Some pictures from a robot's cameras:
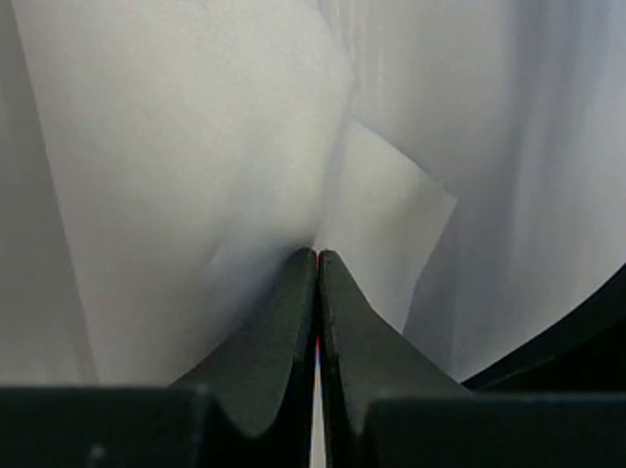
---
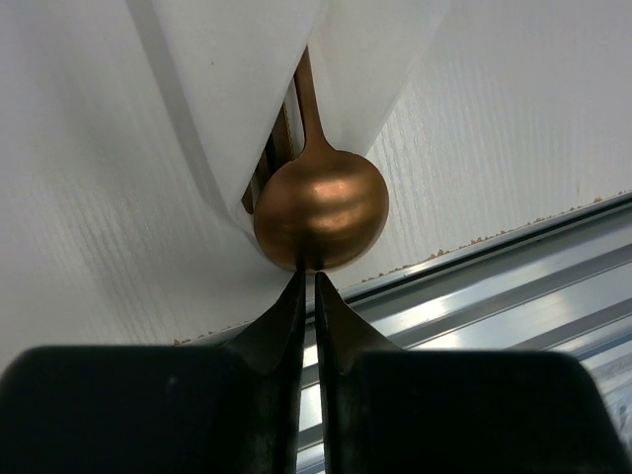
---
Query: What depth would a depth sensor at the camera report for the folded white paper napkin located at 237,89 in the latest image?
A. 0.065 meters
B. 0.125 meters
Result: B. 0.125 meters
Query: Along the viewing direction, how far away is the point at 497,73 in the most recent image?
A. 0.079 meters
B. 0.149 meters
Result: B. 0.149 meters
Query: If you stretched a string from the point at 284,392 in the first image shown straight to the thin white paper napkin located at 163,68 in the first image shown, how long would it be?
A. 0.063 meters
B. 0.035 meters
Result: A. 0.063 meters
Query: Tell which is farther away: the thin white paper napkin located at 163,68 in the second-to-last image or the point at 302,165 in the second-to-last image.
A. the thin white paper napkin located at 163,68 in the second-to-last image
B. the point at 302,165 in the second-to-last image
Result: B. the point at 302,165 in the second-to-last image
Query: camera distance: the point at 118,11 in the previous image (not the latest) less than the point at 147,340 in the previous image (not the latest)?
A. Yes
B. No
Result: A. Yes
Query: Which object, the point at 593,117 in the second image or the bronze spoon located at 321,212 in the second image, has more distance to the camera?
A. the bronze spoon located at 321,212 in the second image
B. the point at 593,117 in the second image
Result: B. the point at 593,117 in the second image
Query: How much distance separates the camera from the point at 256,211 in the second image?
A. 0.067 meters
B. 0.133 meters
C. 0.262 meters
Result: B. 0.133 meters
